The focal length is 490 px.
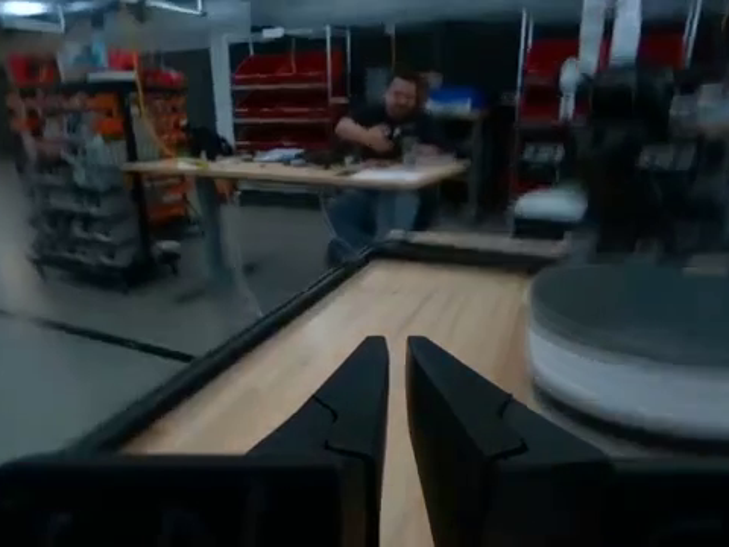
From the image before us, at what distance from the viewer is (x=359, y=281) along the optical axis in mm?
737

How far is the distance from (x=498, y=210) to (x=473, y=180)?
39.2cm

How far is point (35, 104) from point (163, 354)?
217.1 centimetres

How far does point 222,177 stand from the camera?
2715mm

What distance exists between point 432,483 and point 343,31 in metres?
5.731

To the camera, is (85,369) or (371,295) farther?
(85,369)

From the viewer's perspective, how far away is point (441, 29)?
480.0 centimetres

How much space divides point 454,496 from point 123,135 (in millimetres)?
3743

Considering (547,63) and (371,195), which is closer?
(371,195)

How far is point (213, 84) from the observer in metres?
5.645

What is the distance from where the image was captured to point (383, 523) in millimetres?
306

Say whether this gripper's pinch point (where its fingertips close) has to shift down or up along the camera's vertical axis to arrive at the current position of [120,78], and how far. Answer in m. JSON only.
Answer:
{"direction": "up", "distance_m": 1.319}

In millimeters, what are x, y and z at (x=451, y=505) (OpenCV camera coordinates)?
(13, 35, 74)

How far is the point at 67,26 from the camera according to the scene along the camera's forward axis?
16.092 ft

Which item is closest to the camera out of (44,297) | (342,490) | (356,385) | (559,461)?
(342,490)

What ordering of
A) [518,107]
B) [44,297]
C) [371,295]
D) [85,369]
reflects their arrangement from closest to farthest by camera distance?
[371,295]
[85,369]
[44,297]
[518,107]

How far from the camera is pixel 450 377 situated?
0.271ft

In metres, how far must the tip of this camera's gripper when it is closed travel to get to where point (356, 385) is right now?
0.033

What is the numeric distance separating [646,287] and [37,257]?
13.693 ft

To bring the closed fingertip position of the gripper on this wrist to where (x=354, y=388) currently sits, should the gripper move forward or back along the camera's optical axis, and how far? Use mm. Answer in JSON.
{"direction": "back", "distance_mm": 32}

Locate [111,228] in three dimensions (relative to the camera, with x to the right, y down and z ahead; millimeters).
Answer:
(-1698, -300, 3275)

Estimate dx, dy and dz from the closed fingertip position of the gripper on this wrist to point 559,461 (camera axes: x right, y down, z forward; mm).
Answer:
(14, 2, -52)

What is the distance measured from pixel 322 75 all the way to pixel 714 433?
220.64 inches

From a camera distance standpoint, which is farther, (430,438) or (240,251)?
(240,251)

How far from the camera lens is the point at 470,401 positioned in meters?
0.073

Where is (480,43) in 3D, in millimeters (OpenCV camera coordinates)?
(1103, -2186, 4682)

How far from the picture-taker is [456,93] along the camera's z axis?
4655 mm
